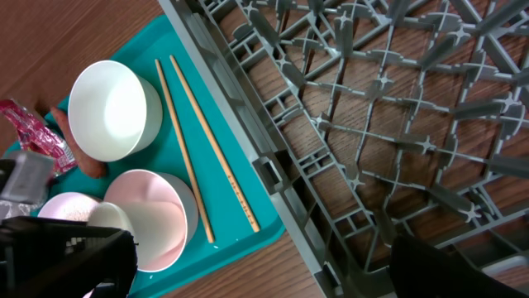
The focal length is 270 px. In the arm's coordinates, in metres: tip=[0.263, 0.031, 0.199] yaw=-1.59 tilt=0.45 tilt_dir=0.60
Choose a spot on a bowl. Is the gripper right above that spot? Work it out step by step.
Bowl: pixel (114, 104)
Going straight down, the gripper lands at: (313, 170)
Offset right in the picture ≈ -0.259 m
Offset up in the picture ≈ 0.075 m
Picture right, in the arm's axes = (cos(yaw), sin(yaw)) = (cos(-1.59), sin(-1.59)) = (-0.019, -1.000)
Picture up, in the arm's axes = (-sin(yaw), cos(yaw)) = (1.000, -0.019)
Move = offset right * picture right + offset up * picture up = -0.259 * (-0.019, -1.000) + 0.075 * (1.000, -0.019) = (0.080, 0.258) m
Target = tip + move = (0.263, 0.031) + (0.080, 0.258) = (0.343, 0.289) m
Length of the move = sqrt(0.080^2 + 0.258^2) = 0.270 m
Lined up (within 0.02 m)? 0.270 >= 0.02, so no
